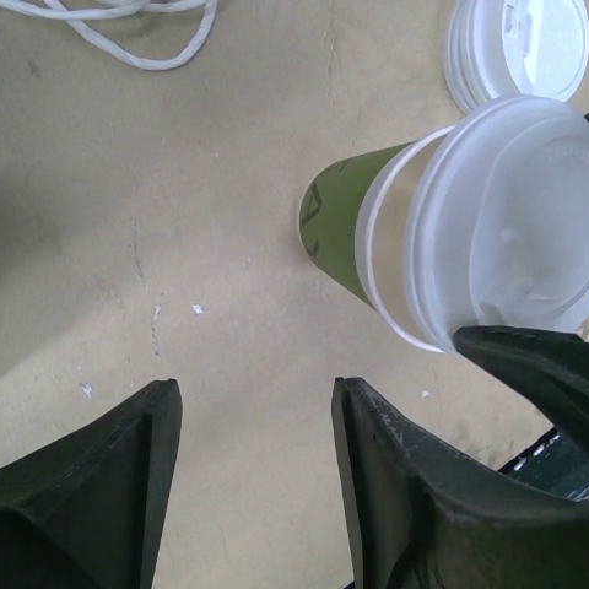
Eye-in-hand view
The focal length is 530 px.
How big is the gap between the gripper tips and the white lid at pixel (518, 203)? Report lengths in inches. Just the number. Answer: 3.7
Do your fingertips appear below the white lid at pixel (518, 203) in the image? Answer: yes
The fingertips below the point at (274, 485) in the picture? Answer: no
